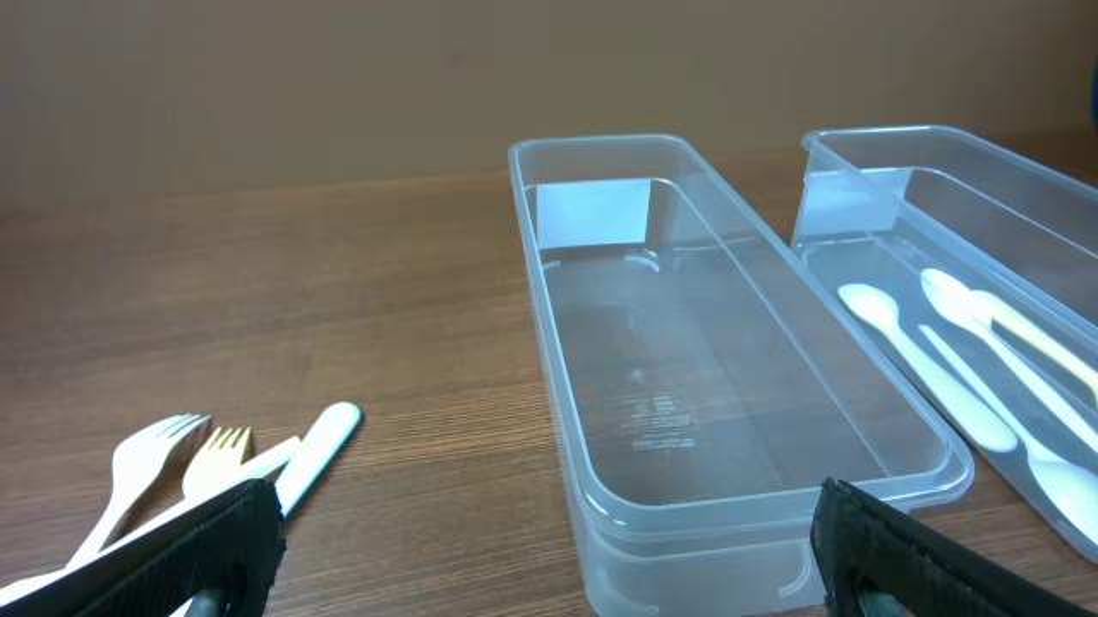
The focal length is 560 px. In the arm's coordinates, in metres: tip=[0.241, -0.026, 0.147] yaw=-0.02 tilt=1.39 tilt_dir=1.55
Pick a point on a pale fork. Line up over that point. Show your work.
Pale fork: at (143, 453)
Where the gripper would land: below the image
Gap right in the image ≈ -0.210 m
Gap up in the image ≈ 0.129 m
Image right, in the arm's axes = (cos(yaw), sin(yaw)) = (cos(-0.02), sin(-0.02)) = (1.000, -0.020)
Image up, in the arm's axes = (-sin(yaw), cos(yaw)) = (0.020, 1.000)
Move = gap right × image right + gap up × image up = -0.210 × (1.000, -0.020) + 0.129 × (0.020, 1.000) = (-0.207, 0.133) m
Target = tip + move = (0.241, -0.026) + (-0.207, 0.133) = (0.034, 0.107) m
Distance to move = √((-0.207)² + 0.133²) = 0.246 m
Lined up before the move (within 0.02 m)? 0.246 ≥ 0.02, so no
